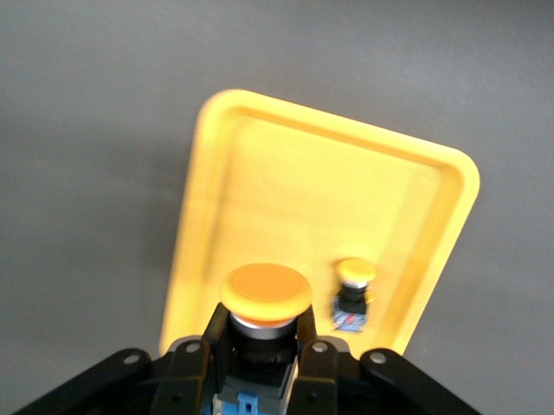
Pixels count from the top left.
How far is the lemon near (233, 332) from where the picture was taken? lemon not visible
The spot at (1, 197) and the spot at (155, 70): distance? 24.1 centimeters
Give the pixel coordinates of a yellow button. (267, 292)
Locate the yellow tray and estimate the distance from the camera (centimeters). (260, 164), 34.6 centimeters
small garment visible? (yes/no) no
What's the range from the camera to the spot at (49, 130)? 35.5 centimeters
